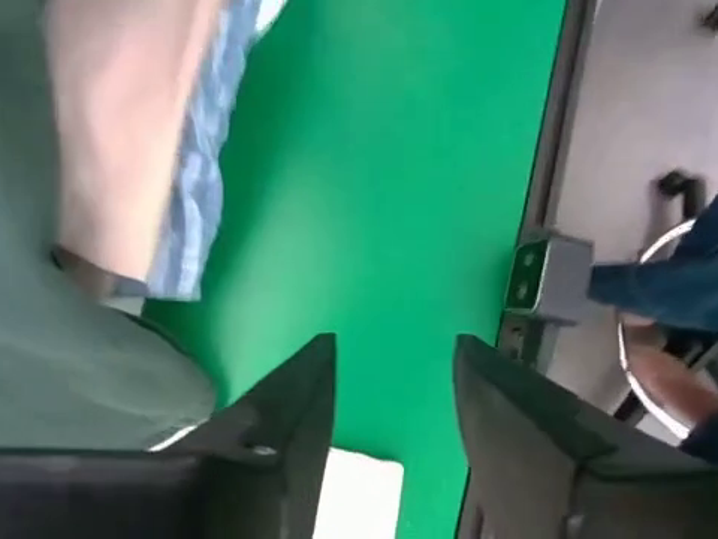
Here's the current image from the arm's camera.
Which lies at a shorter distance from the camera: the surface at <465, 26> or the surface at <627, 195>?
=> surface at <465, 26>
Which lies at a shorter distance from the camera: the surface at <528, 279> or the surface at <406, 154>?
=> surface at <528, 279>
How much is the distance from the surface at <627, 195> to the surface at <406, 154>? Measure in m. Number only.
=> 1.040
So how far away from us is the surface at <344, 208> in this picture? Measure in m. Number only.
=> 0.307
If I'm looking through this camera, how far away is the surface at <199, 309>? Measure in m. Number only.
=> 0.294
